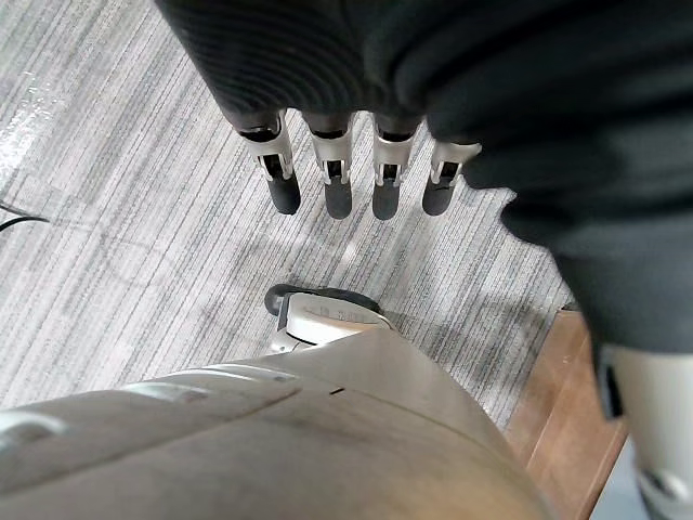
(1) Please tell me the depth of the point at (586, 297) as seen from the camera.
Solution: 9.5cm
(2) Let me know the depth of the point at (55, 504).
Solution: 6.1cm
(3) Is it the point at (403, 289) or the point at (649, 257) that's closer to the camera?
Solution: The point at (649, 257)
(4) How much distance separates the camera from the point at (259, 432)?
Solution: 10.0cm
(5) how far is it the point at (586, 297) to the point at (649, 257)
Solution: 2.2cm
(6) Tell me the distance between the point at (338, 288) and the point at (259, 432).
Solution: 47.6cm
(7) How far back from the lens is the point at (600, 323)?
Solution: 9.5cm
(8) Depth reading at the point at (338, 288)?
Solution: 57.5cm
